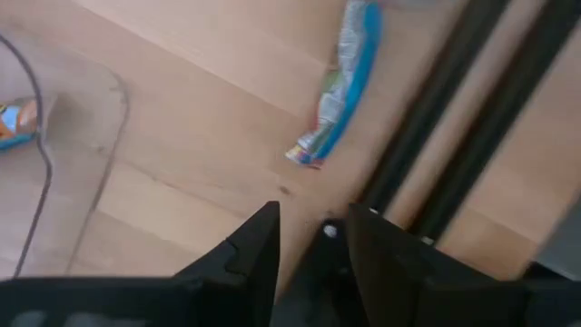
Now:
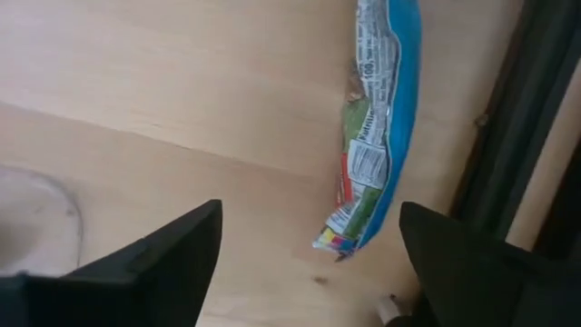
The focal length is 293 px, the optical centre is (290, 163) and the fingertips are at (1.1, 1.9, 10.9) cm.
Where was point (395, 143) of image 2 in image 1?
[350, 98]
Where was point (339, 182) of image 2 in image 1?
[311, 117]
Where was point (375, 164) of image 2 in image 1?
[335, 109]
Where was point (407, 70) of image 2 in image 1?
[367, 55]
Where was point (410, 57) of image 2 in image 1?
[370, 48]
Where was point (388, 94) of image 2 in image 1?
[353, 68]
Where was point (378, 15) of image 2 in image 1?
[357, 17]
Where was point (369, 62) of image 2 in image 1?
[346, 45]
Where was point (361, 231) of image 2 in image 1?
[317, 150]
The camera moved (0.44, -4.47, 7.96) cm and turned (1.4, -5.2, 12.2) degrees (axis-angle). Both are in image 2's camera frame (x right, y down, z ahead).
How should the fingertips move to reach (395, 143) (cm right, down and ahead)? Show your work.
Match in image 1: (350, 98)
Lens distortion: small
With the camera's turn undone = (350, 98) rotated by (-1.4, 5.2, -12.2) degrees = (363, 90)
Parallax in y = 90 − 143 = -53 px
Pixels from centre = 90 − 163 = -73 px
Depth = (focal length × move down − pixels from centre × move ahead) ÷ parallax = (293 × (-4.47) − (-73) × 7.96) ÷ (-53) = (-1309.71 − (-581.08)) ÷ (-53) = -728.63 ÷ (-53) = 13.7 cm
Right of the camera = (x − centre x) × depth ÷ focal length = (395 − 290) × 13.7 ÷ 293 = 4.9 cm
Down from the camera = (y − centre y) × depth ÷ focal length = (143 − 163) × 13.7 ÷ 293 = -0.9 cm
From the fingertips = (right, down, depth) − fingertips = (4.9, -0.9, 13.7) − (1.1, 1.9, 10.9) = (3.8, -2.8, 2.8) cm
If I closed now, would that point be between the fingertips? no
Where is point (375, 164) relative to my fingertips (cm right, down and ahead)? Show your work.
Match in image 1: (335, 109)
Lens distortion: small
With the camera's turn undone = (335, 109) rotated by (-1.4, 5.2, -12.2) degrees = (350, 104)
Parallax in y = 104 − 164 = -60 px
Pixels from centre = 104 − 163 = -59 px
Depth = (focal length × move down − pixels from centre × move ahead) ÷ parallax = (293 × (-4.47) − (-59) × 7.96) ÷ (-60) = (-1309.71 − (-469.64)) ÷ (-60) = -840.07 ÷ (-60) = 14.0 cm
Right of the camera = (x − centre x) × depth ÷ focal length = (375 − 290) × 14.0 ÷ 293 = 4.1 cm
Down from the camera = (y − centre y) × depth ÷ focal length = (164 − 163) × 14.0 ÷ 293 = 0.0 cm
From the fingertips = (right, down, depth) − fingertips = (4.1, 0.0, 14.0) − (1.1, 1.9, 10.9) = (3.0, -1.9, 3.1) cm
If I closed now, would that point be between the fingertips? no
